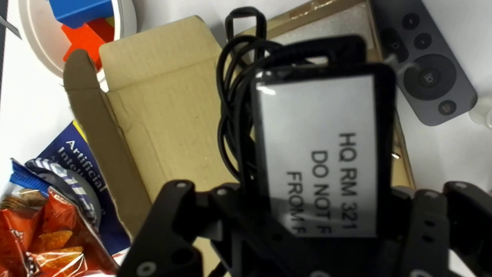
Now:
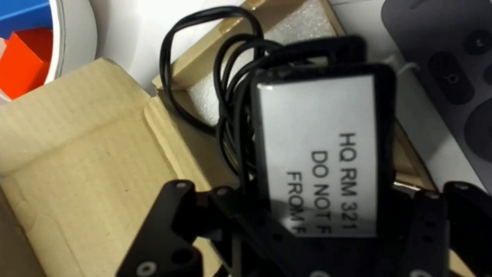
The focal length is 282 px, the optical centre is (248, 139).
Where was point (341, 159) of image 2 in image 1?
moved
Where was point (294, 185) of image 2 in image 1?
moved
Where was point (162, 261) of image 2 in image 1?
on the gripper
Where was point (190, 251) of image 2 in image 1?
on the gripper
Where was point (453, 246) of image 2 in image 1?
on the gripper
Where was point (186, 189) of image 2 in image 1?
on the gripper
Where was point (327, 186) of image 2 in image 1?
moved
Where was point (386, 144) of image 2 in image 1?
on the gripper
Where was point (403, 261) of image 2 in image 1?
on the gripper
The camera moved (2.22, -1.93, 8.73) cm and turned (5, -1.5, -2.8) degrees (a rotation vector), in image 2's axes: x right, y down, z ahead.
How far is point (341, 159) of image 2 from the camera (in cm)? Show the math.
In image 1: it moved, so can't triangulate
Estimated depth ≈ 9.6 cm
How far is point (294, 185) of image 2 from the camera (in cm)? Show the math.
In image 1: it moved, so can't triangulate
Estimated depth ≈ 10.1 cm
